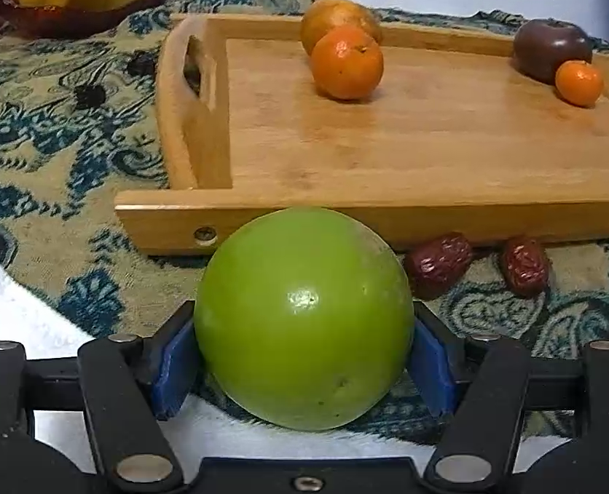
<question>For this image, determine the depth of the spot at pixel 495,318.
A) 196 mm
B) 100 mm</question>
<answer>A</answer>
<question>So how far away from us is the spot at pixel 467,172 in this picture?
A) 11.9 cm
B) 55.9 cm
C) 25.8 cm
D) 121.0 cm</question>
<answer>C</answer>
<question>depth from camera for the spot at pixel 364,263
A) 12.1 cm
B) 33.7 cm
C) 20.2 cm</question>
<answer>A</answer>
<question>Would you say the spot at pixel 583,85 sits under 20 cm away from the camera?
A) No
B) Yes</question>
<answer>A</answer>
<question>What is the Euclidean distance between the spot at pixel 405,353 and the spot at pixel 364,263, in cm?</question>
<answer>2.5 cm</answer>
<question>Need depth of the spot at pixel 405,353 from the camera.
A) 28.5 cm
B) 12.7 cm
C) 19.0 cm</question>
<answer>B</answer>
